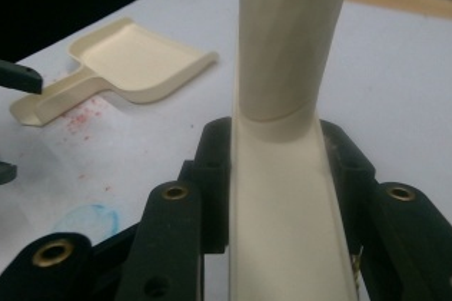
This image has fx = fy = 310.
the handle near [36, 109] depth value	290 millimetres
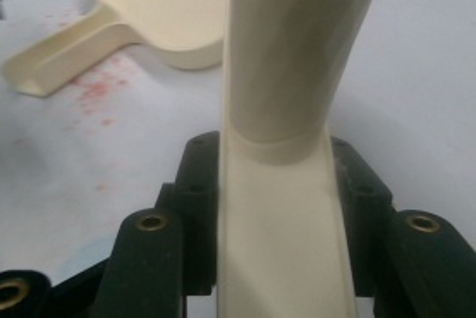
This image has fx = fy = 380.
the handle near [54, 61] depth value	238 millimetres
